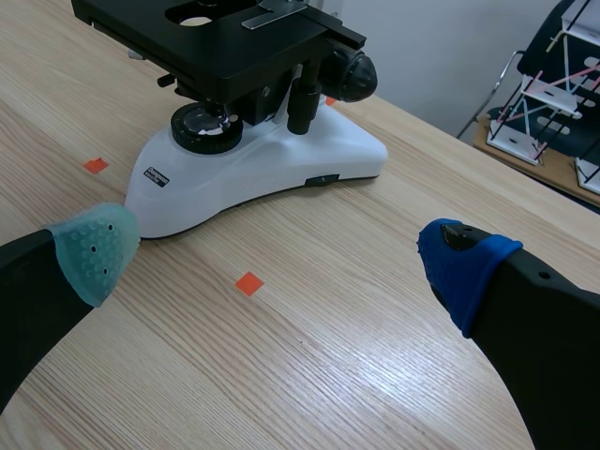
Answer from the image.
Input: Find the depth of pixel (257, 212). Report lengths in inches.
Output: 15.7 in
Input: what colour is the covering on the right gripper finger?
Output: dark blue
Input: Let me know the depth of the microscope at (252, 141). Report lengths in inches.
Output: 14.2 in
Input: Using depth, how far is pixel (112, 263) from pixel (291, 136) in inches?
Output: 12.0 in
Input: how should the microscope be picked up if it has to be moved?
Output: gently, keeping it upright and supporting the base
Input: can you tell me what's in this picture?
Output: a black and white microscope sits on a light wooden table with little orange-red markers, with two black gripper fingers in front and a chair in the background.
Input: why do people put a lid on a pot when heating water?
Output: it keeps the heat in so the water boils faster.
